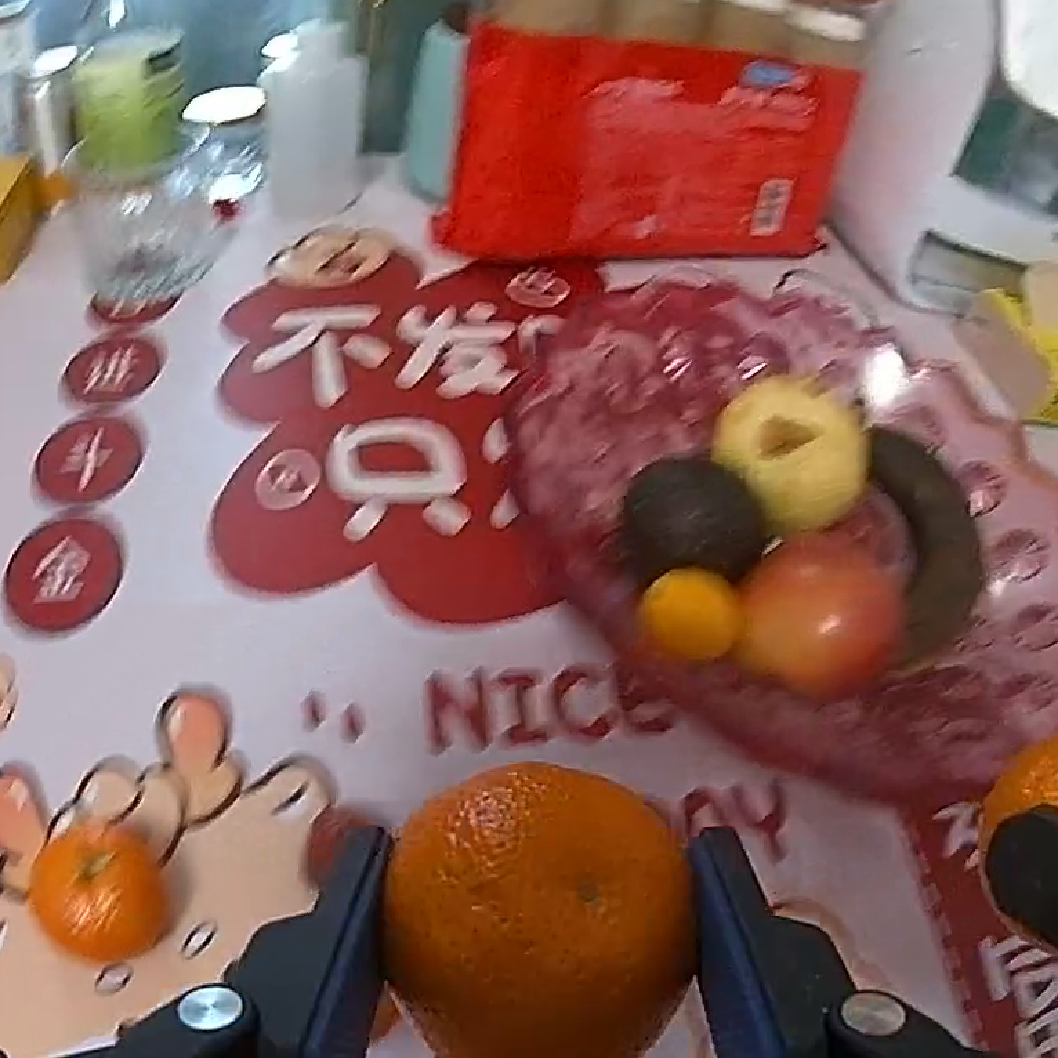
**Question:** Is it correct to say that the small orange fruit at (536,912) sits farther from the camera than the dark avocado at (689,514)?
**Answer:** no

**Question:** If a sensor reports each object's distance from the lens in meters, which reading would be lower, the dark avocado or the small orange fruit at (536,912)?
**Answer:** the small orange fruit

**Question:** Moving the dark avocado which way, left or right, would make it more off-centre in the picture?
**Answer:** right

